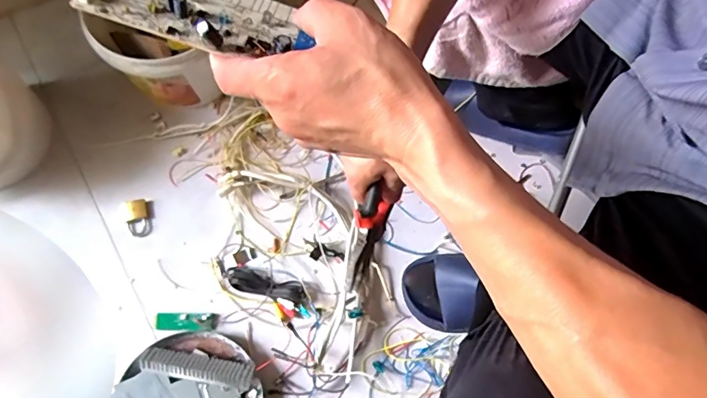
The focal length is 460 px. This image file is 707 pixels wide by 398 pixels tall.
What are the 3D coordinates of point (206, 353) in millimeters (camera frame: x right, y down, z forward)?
(-212, 224, 670)

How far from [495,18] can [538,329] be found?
362mm

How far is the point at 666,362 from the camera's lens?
189 mm

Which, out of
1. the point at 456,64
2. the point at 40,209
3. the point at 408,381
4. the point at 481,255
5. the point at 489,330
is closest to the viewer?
the point at 481,255

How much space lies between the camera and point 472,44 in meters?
0.56

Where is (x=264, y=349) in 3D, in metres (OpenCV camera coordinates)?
(-0.130, 0.221, 0.679)

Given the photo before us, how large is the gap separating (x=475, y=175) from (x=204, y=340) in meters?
0.57

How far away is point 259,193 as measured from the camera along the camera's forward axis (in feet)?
2.50

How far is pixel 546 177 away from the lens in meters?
0.79

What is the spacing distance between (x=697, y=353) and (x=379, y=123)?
6.89 inches

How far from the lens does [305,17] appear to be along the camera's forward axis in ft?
0.90

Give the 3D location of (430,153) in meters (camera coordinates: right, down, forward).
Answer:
(0.039, -0.023, 0.238)

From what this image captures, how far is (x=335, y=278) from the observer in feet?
2.37

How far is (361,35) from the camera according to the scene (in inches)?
9.78

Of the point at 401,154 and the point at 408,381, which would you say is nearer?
the point at 401,154

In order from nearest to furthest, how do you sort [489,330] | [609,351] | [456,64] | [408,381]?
1. [609,351]
2. [489,330]
3. [456,64]
4. [408,381]

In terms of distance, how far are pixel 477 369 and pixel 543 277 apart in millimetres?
88

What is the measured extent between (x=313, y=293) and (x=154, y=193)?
0.31 metres

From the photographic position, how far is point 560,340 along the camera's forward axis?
0.21 m

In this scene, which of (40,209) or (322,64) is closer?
(322,64)

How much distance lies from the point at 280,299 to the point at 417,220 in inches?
10.01

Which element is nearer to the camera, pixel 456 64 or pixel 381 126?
pixel 381 126

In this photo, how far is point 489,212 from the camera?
22.2cm
